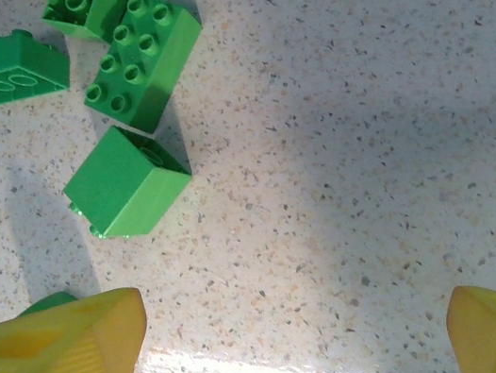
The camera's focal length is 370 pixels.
Operator: Rotating the image by a full turn, which half holds the green lego at (157, 33), right or left?
Robot: left
Operator: In normalised coordinates running from -1 at the right edge to +1 at the left edge, is the green lego at (157, 33)'s horizontal coordinate positive or negative?
Robot: positive
